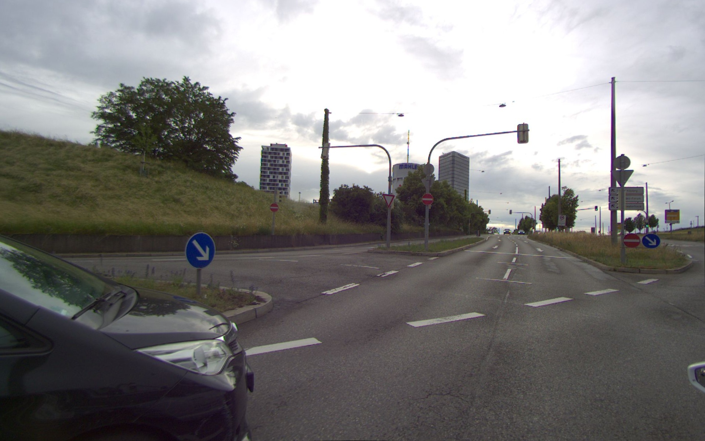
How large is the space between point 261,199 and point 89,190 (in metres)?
14.2

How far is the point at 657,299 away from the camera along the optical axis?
8.08 m

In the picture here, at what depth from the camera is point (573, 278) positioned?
35.9 ft

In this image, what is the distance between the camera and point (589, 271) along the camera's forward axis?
12757mm

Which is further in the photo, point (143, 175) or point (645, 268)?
point (143, 175)

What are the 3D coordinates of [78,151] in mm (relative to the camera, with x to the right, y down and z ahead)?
(-21396, -5338, 27965)

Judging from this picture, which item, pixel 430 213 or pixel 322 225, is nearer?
pixel 322 225

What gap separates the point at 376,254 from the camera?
16008 mm

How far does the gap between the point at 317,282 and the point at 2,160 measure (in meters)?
25.3

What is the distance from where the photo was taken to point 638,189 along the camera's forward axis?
2464 cm

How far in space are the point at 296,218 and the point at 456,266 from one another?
20.2 meters

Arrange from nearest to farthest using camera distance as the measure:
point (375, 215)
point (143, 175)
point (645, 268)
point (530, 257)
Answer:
1. point (645, 268)
2. point (530, 257)
3. point (143, 175)
4. point (375, 215)

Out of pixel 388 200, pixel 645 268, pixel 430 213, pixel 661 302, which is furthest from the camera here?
pixel 430 213

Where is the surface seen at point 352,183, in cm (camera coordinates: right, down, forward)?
(-32, -405, 3867)

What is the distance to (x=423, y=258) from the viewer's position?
15.5 meters

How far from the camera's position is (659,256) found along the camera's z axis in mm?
18013

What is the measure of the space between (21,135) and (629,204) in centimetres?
4575

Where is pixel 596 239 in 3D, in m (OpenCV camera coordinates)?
(17.97, 1.15, 26.92)

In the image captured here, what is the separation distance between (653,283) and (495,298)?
604cm

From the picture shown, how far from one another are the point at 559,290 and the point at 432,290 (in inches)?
123

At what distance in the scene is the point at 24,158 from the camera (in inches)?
933

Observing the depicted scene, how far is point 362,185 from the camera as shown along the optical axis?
124ft

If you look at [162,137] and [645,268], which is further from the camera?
[162,137]
